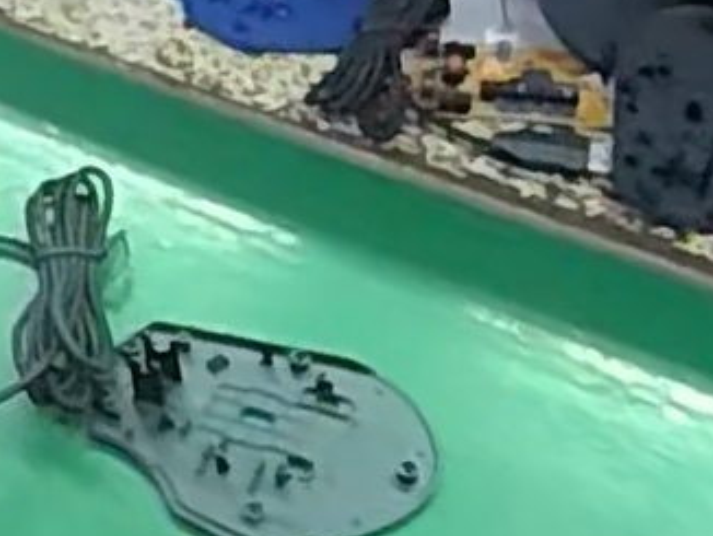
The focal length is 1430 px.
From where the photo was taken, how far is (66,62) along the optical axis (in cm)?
57.3

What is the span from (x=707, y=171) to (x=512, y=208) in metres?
0.07

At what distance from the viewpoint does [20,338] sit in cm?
46.0

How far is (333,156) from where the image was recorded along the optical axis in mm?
540

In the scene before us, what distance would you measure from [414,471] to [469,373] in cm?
4.4

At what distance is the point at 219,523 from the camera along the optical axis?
43.0cm

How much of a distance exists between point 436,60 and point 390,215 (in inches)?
3.17

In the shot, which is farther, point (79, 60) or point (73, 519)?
point (79, 60)

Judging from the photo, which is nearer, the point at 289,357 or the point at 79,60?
the point at 289,357

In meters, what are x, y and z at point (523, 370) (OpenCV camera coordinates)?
(0.054, 0.033, 0.476)

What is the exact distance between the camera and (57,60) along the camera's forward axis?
57.4 centimetres

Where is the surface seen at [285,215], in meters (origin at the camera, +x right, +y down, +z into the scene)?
(-0.026, -0.019, 0.520)

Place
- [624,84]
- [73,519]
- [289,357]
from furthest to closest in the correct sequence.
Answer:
[624,84] → [289,357] → [73,519]

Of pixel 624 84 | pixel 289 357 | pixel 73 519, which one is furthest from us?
pixel 624 84

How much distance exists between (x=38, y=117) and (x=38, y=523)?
18.8 centimetres

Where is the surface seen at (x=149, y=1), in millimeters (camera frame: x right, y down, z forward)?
(-87, -113, 599)

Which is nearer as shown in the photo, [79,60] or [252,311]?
[252,311]

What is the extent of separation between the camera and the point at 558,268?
509mm

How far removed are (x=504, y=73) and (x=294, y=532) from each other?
8.83 inches

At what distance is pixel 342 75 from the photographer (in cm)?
56.1

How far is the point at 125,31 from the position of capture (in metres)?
0.59

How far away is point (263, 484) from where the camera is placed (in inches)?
17.28

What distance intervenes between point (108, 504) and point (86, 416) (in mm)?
31
